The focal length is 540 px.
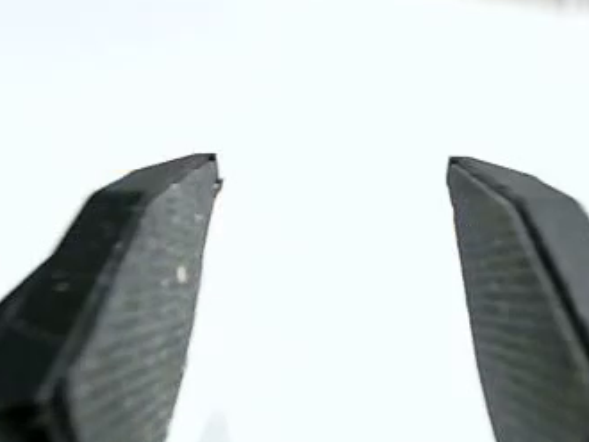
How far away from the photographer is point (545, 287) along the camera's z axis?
0.194 ft

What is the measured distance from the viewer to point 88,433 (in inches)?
2.36

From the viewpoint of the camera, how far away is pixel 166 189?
0.08 meters

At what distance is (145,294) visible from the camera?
0.07 meters

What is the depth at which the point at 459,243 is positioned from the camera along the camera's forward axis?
0.09m

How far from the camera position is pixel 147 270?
7.1cm

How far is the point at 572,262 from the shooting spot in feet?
0.20

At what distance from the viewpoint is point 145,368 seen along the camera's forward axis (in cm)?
7.1
